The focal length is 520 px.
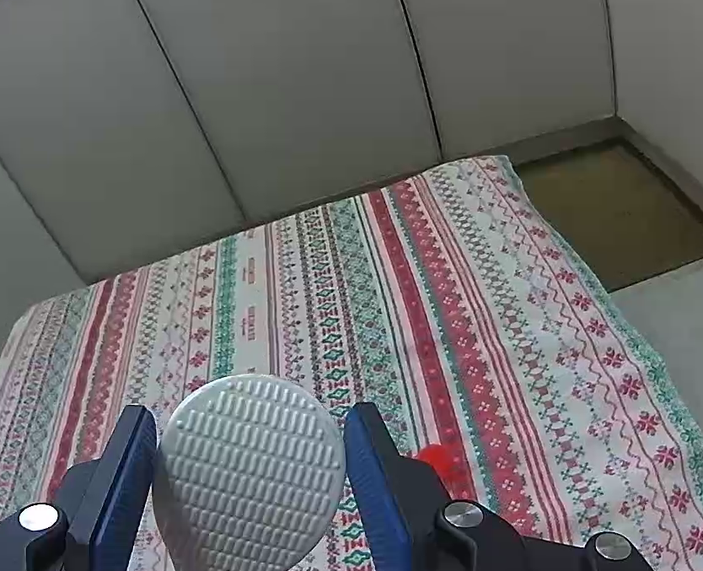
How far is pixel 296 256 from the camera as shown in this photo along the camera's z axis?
50.1 centimetres

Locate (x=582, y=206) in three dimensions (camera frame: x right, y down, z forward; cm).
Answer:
(45.4, -14.9, 93.5)

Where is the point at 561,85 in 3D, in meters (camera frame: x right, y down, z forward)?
(0.430, -0.385, 0.917)

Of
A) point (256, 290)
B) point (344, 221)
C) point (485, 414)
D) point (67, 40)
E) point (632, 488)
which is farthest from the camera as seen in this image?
point (67, 40)

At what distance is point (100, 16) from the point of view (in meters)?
0.707

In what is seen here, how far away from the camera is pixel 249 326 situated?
44.6 cm

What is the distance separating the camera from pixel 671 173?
863 millimetres

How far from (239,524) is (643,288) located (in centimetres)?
82.9

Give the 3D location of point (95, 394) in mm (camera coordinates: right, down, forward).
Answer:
(-231, 102, 427)

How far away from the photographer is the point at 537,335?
360mm

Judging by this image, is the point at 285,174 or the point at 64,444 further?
the point at 285,174

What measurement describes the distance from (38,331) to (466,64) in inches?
32.03

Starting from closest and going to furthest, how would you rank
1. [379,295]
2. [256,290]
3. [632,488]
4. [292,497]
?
[292,497], [632,488], [379,295], [256,290]

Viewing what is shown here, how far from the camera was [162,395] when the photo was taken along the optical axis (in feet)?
1.348

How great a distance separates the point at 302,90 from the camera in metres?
0.861

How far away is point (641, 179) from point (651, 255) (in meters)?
0.229

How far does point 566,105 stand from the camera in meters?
0.946

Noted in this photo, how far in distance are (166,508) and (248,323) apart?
1.140 ft

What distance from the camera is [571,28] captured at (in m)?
0.840

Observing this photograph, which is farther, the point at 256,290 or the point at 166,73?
the point at 166,73

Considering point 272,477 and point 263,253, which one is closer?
point 272,477

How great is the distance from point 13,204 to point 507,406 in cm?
95.7

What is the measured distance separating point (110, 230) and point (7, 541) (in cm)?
104.2
